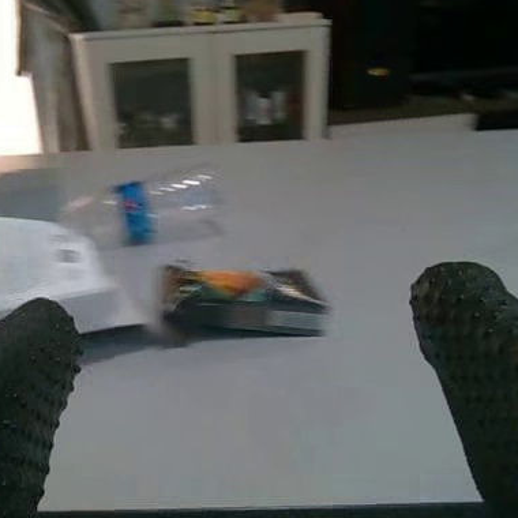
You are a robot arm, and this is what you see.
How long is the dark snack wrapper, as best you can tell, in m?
The actual length of the dark snack wrapper is close to 0.09 m.
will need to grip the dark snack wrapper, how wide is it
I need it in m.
To fit around the dark snack wrapper, the fingers should spread 0.04 m.
